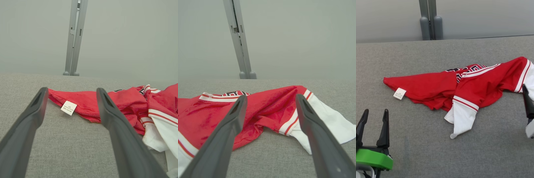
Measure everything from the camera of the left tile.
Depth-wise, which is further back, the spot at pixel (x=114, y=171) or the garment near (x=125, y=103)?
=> The garment near (x=125, y=103) is further away.
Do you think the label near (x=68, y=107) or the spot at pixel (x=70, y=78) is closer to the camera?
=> The label near (x=68, y=107) is closest.
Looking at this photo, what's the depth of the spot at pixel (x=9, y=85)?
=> About 12.1in from the camera.
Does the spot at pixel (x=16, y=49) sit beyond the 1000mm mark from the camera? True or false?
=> False.
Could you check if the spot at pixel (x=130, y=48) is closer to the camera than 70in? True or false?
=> True.
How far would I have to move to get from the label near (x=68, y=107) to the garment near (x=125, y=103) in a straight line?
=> Roughly 4.5in in a straight line.
